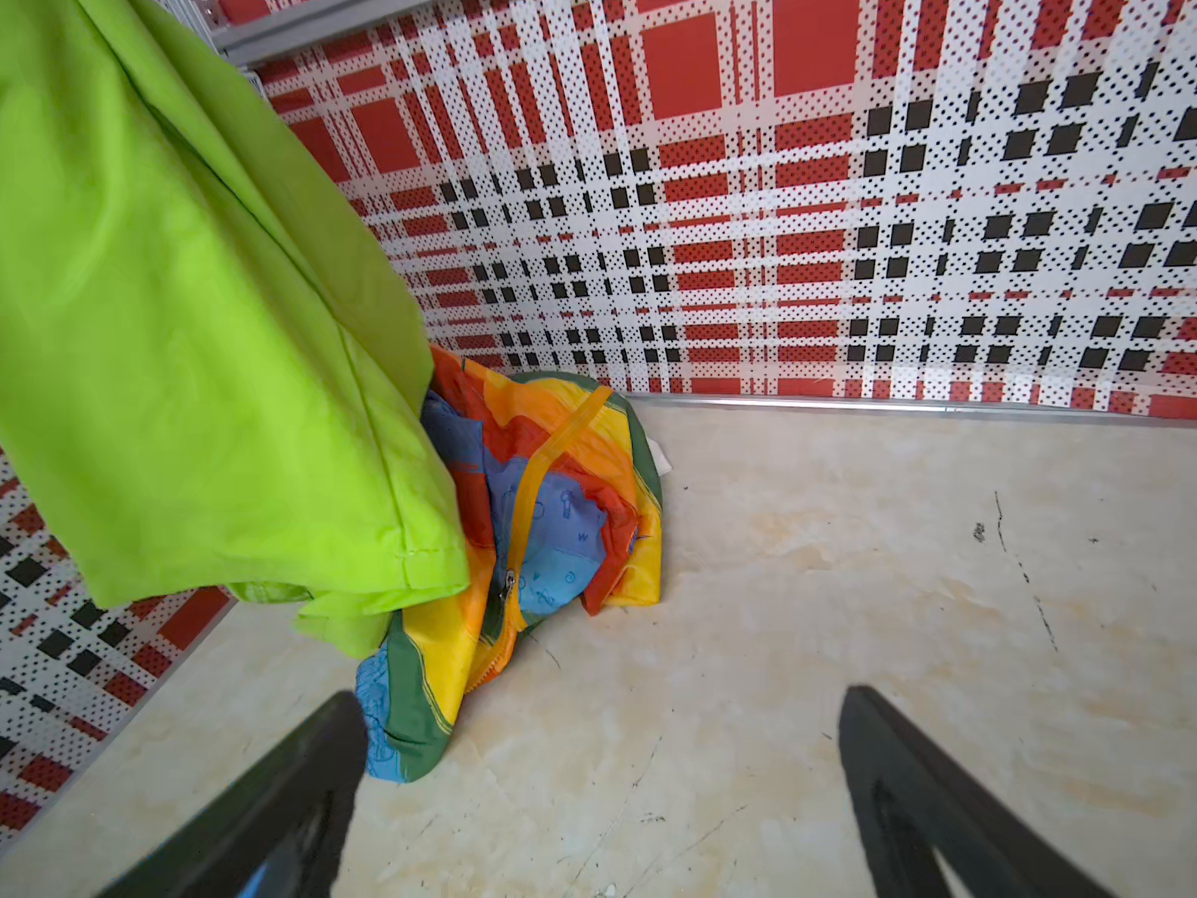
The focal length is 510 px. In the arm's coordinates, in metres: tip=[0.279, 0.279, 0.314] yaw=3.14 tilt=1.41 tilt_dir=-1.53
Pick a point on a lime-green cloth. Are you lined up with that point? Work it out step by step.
Lime-green cloth: at (162, 302)
Spot straight below the gripper: below the image
Error right in the image: about -0.189 m
Error up in the image: about 0.170 m
Image right, in the arm's axes = (cos(yaw), sin(yaw)) = (cos(3.14), sin(3.14)) = (-1.000, 0.002)
Image up, in the arm's axes = (-sin(yaw), cos(yaw)) = (-0.002, -1.000)
Move = error right * image right + error up * image up = -0.189 * (-1.000, 0.002) + 0.170 * (-0.002, -1.000) = (0.189, -0.170) m
Goal = tip + move = (0.279, 0.279) + (0.189, -0.170) = (0.468, 0.109) m
Length of the move = sqrt(0.189^2 + (-0.170)^2) = 0.254 m
Lined up (within 0.02 m)? 0.254 >= 0.02, so no
